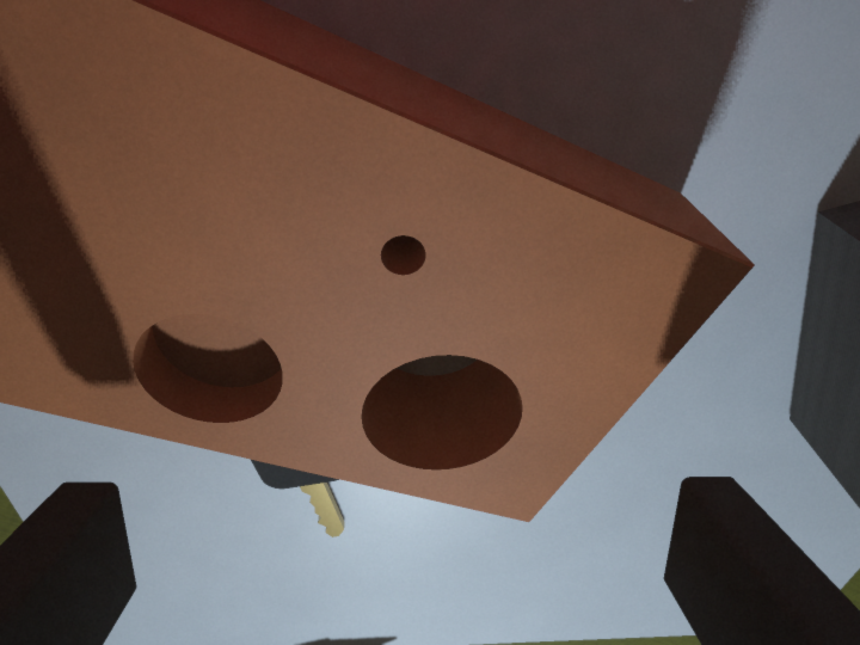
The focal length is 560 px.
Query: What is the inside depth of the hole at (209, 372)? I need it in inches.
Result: 0.4
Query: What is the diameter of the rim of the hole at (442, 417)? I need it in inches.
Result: 1.3
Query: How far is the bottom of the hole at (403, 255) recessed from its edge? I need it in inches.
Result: 0.4
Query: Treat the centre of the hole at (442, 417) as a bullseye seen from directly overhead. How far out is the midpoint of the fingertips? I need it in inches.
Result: 0.4
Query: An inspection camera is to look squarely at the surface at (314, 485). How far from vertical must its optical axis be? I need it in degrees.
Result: 5
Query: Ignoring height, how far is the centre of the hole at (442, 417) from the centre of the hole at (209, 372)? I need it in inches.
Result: 1.8
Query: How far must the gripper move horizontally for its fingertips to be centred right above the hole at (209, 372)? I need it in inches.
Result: 1.5
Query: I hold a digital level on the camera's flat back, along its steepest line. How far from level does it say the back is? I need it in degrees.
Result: 36
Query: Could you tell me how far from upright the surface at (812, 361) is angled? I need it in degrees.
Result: 0
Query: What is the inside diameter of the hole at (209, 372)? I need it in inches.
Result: 1.0
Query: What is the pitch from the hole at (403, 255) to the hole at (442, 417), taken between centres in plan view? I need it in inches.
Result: 1.5
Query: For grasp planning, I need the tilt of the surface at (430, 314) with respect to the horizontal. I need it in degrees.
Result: 0
